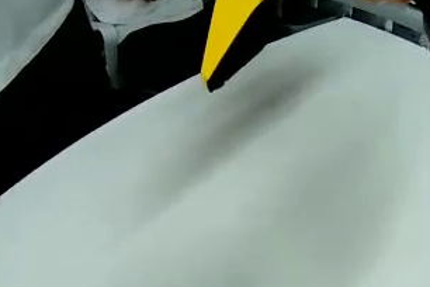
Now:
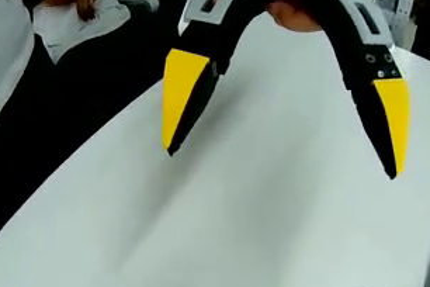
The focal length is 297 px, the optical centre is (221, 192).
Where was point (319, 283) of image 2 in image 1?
out of view
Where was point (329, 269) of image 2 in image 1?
out of view
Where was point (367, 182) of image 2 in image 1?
out of view
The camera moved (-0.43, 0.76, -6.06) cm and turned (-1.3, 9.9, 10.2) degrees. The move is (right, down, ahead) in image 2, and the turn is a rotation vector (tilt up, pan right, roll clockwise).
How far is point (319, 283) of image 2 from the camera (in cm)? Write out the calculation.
Match in image 1: out of view, so can't triangulate
Estimated depth ≈ 19.0 cm
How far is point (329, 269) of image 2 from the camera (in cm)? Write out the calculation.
Match in image 1: out of view, so can't triangulate
Estimated depth ≈ 19.6 cm
